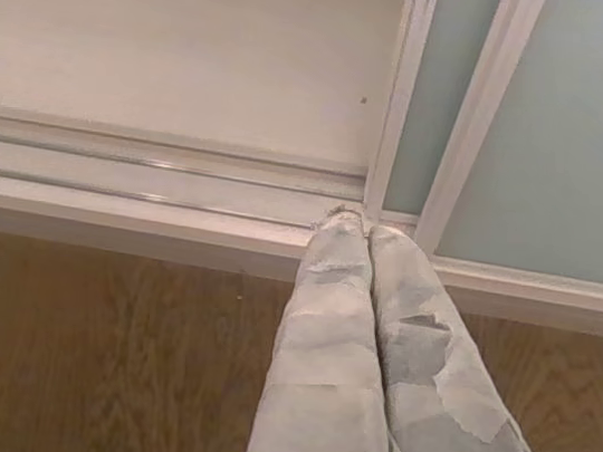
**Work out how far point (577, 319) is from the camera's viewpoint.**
I'd say 76.2 centimeters.

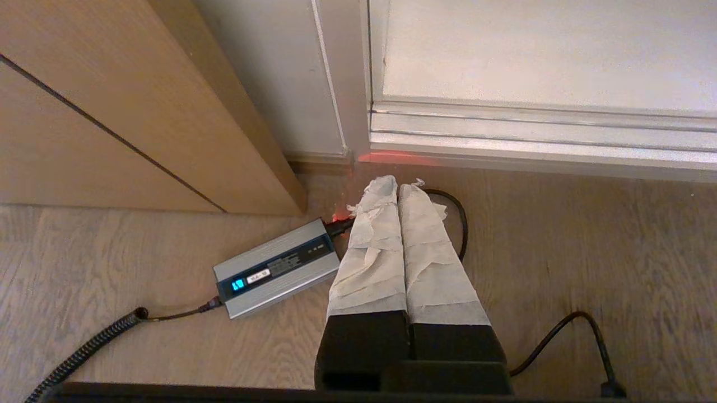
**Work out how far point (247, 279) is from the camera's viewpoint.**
I'd say 66.1 centimeters.

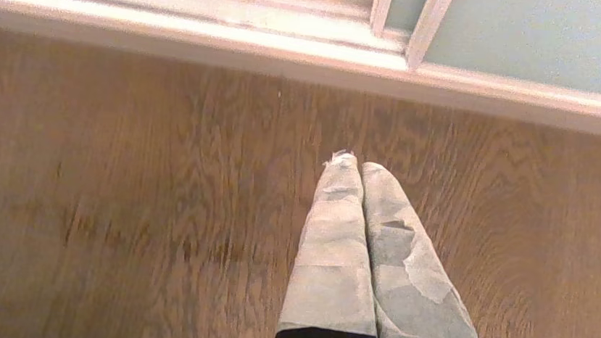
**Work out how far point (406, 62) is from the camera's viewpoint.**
I'd say 64.3 centimeters.

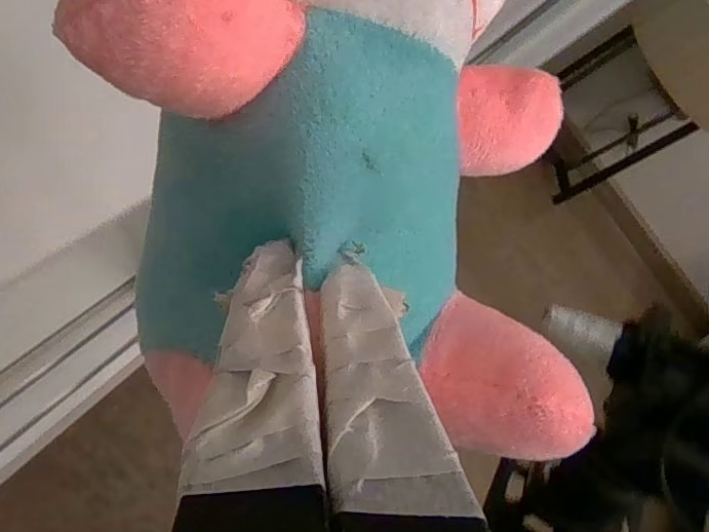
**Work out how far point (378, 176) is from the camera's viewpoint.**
I'd say 15.9 centimeters.

